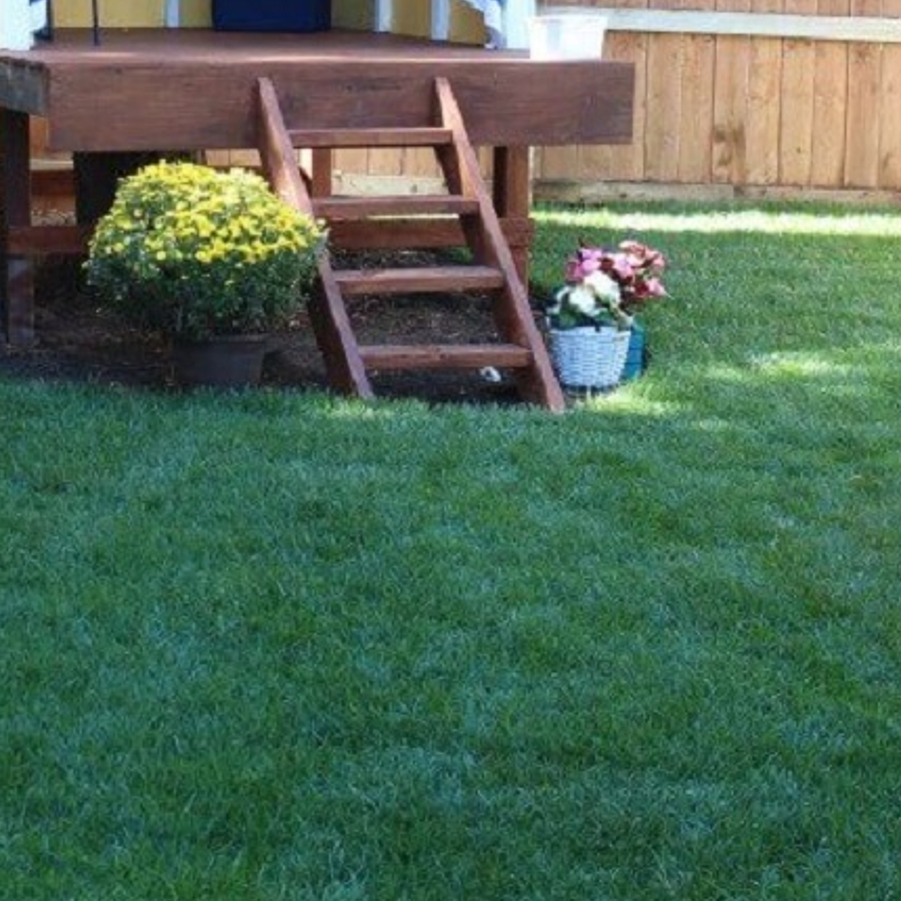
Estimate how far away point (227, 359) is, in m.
6.777
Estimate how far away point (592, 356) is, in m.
6.883
